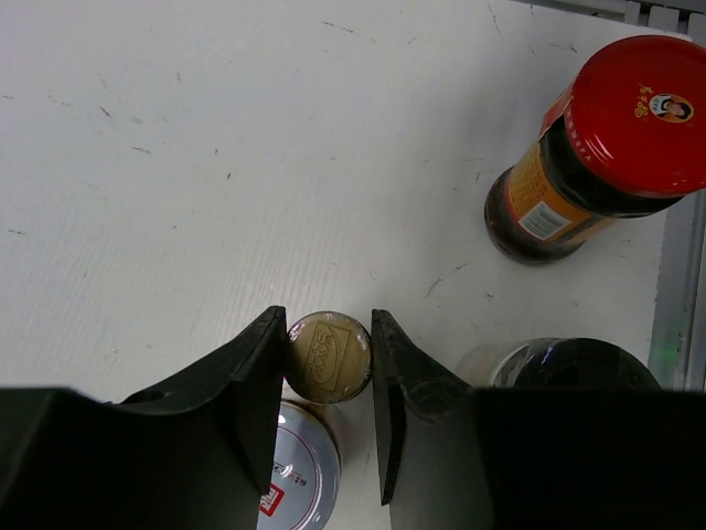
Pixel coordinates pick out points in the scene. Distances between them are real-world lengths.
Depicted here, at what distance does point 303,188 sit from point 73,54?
0.706 ft

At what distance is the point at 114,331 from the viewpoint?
288 mm

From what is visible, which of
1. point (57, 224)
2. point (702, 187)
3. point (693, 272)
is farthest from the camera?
point (57, 224)

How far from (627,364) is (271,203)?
0.226m

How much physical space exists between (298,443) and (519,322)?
170mm

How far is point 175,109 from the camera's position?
320 mm

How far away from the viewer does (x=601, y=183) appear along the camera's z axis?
0.550 feet

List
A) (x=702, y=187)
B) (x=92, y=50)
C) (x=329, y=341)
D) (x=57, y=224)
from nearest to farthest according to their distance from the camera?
(x=329, y=341) < (x=702, y=187) < (x=57, y=224) < (x=92, y=50)

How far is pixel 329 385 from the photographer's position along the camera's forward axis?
0.421 ft

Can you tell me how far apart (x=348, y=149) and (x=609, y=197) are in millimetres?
180

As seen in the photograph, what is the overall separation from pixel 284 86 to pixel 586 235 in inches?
9.00

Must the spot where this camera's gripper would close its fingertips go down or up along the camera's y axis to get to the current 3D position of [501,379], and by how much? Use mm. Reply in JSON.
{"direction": "down", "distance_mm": 29}

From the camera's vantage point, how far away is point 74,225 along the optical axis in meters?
0.304

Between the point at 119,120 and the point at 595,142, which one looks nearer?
the point at 595,142

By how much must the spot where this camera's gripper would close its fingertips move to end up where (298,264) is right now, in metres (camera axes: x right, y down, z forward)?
(-0.026, -0.020, 0.143)

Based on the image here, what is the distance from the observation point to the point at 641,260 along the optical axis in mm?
284

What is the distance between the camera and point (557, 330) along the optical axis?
27.7 cm

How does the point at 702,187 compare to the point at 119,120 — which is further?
the point at 119,120

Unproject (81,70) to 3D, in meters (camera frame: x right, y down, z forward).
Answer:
(-0.203, -0.153, 0.330)

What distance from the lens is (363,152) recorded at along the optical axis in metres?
0.307

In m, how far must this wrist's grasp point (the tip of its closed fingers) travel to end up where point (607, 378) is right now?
0.110

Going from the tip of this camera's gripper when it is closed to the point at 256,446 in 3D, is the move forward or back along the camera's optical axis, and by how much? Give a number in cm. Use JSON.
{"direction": "back", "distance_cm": 4.6}

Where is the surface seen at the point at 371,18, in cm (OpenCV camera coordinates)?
(2.0, -19.2, 32.9)

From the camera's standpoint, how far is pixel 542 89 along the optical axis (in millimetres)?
312

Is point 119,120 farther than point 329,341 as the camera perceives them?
Yes

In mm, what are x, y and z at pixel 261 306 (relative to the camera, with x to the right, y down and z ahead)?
(-55, 25, 288)

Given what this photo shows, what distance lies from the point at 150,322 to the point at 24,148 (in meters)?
0.168
